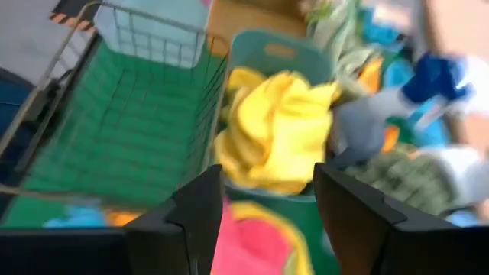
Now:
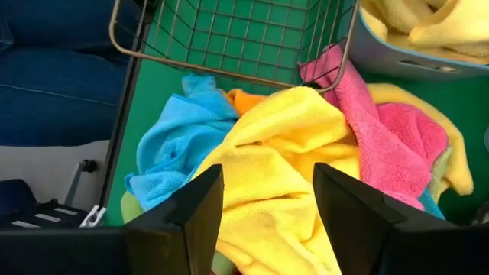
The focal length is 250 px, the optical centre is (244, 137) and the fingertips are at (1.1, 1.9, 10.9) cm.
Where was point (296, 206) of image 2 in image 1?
out of view
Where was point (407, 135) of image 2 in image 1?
[260, 248]
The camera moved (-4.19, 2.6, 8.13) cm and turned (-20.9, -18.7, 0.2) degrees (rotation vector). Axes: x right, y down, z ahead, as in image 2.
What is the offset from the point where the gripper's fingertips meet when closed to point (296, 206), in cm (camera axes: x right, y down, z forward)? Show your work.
Same point in image 1: out of view, so can't triangulate
Depth ≈ 19.8 cm
Right of the camera = (x - centre x) * depth / focal length = (296 - 244) * 19.8 / 250 = 4.1 cm
Down from the camera = (y - centre y) * depth / focal length = (206 - 137) * 19.8 / 250 = 5.5 cm
Offset = (right, down, depth) - fingertips = (4.1, 5.5, 19.8) - (1.1, 1.9, 10.9) = (3.0, 3.6, 8.9) cm
Would the fingertips close on that exact spot? no
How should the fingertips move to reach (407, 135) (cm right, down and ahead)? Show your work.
Same point in image 1: (260, 248)
Lens distortion: small
Without the rotation = (260, 248) rotated by (20.9, 18.7, -0.2) degrees = (342, 154)
Parallax in x = 342 - 407 = -65 px
Pixels from centre = 342 - 244 = 98 px
Depth = (focal length * move right - pixels from centre * move ahead) / parallax = (250 * (-4.19) - 98 * 8.13) / (-65) = (-1047.5 - 796.74) / (-65) = -1844.24 / (-65) = 28.4 cm
Right of the camera ≈ 18.7 cm
Down from the camera ≈ -0.2 cm
Offset = (right, down, depth) - fingertips = (18.7, -0.2, 28.4) - (1.1, 1.9, 10.9) = (17.6, -2.1, 17.5) cm
Would the fingertips close on that exact spot? no
